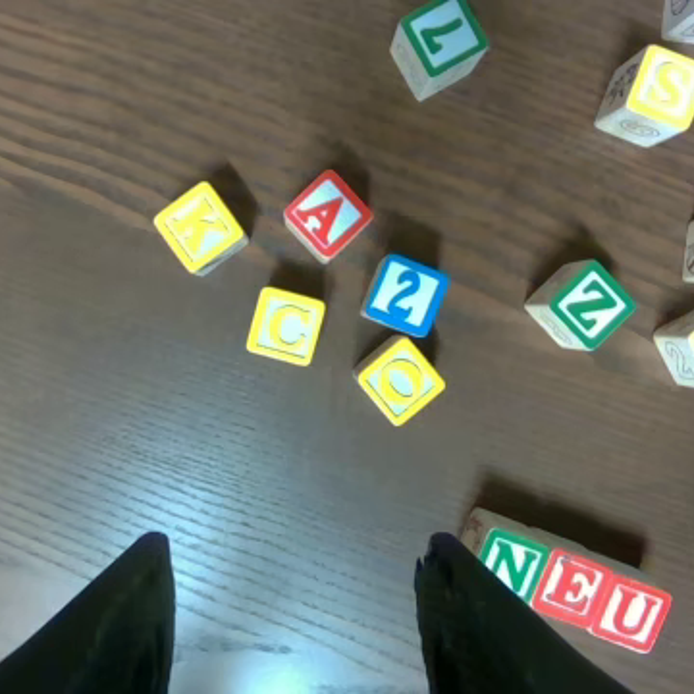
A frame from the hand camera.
Should a person facing the camera turn right to look at the green-edged cube at column 579, row 305?
Options: yes | no
=> no
With columns numbered from the left edge, is the column shift that would bring the green-edged cube at column 579, row 305 to the centre positive or negative?
Options: positive | negative
=> negative
